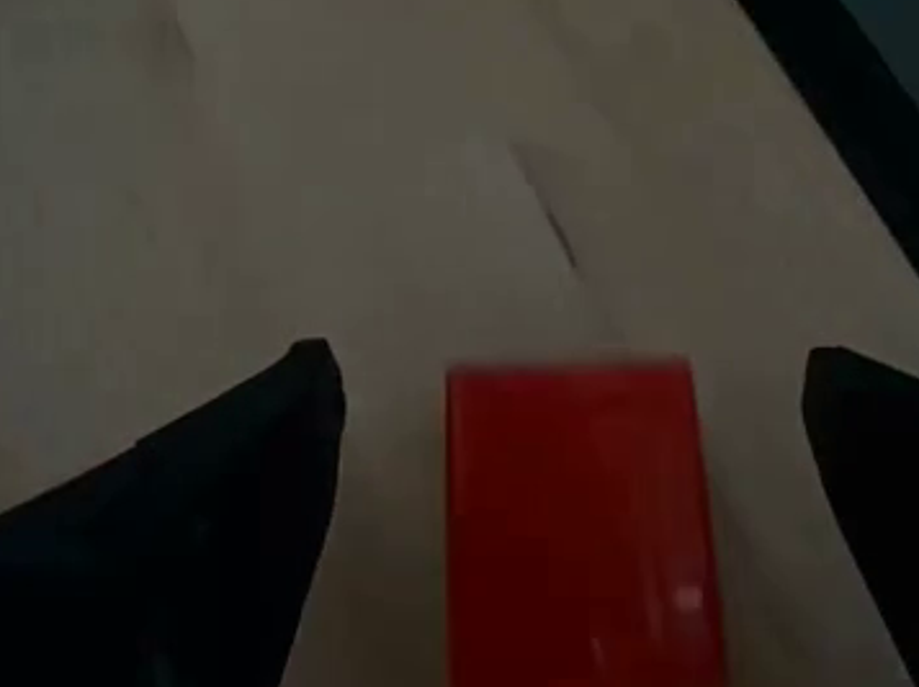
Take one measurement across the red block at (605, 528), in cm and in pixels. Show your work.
True span: about 3.0 cm
Opposite edges: (446, 528), (709, 528)
Span in pixels = 709 - 446 = 263 px
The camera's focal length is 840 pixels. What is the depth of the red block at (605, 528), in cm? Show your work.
Depth = focal length * true span / span in pixels = 840 * 3.0 / 263 = 9.6 cm
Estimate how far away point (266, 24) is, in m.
0.157
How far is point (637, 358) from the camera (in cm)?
13.6
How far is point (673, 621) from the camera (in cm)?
9.2
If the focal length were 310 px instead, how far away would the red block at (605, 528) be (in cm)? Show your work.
Depth = focal length * true span / span in pixels = 310 * 3.0 / 263 = 3.5 cm
